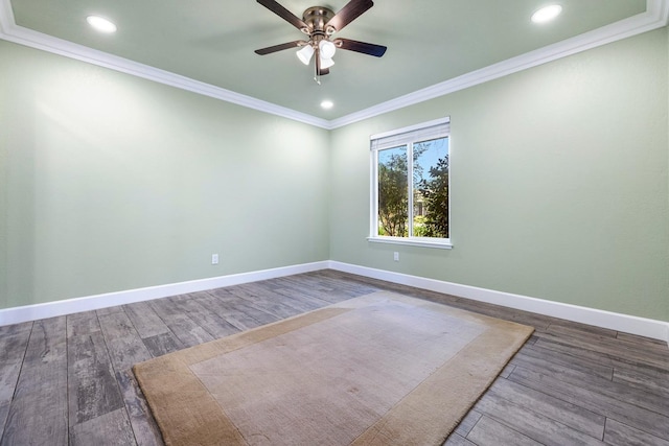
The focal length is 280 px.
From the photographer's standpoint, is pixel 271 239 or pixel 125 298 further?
pixel 271 239

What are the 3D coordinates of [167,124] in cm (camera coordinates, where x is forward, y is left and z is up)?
(332, 196, 115)

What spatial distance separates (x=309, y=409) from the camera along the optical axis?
56.1 inches

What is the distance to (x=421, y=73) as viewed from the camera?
321 centimetres

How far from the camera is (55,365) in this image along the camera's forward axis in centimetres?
184

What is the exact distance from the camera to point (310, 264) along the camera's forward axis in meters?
4.77

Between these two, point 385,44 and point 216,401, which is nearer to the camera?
point 216,401

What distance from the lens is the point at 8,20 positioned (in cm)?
232

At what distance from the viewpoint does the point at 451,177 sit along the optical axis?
3484 mm

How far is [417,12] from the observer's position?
222 cm

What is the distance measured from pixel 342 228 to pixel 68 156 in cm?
351

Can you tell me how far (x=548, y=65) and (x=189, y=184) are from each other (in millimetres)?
4075

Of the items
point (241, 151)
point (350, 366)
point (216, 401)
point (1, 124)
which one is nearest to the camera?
point (216, 401)

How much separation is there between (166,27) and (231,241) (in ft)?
7.92

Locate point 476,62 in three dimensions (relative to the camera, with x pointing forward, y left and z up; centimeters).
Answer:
(296, -149, 169)

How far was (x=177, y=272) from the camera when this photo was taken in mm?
3408

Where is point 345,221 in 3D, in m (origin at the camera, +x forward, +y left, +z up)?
(4.79, -0.19, 0.02)

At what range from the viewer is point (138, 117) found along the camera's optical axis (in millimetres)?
3123

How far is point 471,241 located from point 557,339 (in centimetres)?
130

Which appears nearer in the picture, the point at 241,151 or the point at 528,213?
the point at 528,213

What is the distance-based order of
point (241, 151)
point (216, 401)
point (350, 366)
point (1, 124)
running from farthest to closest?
point (241, 151) → point (1, 124) → point (350, 366) → point (216, 401)

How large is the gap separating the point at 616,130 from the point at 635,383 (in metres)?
2.01

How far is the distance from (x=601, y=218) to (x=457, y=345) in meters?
1.75
